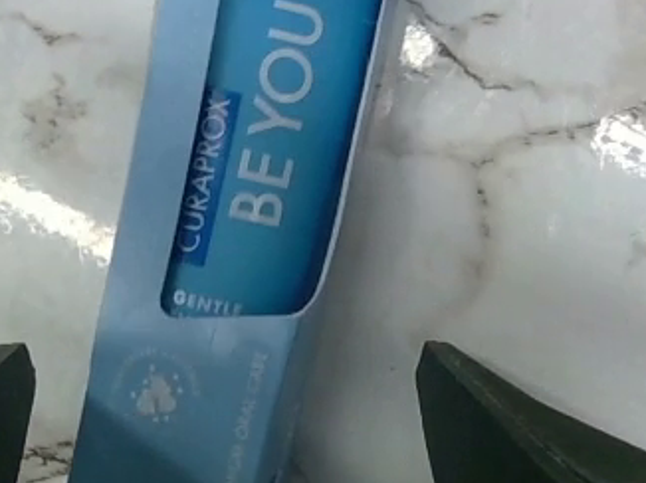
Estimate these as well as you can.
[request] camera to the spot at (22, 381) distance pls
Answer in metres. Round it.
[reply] Depth: 0.14 metres.
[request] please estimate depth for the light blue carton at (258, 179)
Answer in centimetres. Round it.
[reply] The light blue carton at (258, 179) sits about 13 centimetres away.
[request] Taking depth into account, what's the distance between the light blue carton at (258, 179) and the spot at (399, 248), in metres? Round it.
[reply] Just about 0.04 metres.
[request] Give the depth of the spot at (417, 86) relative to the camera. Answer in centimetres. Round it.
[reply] I'd say 16 centimetres.
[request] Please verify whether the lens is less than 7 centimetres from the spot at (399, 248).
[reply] no
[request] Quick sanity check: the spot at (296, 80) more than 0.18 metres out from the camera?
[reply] no
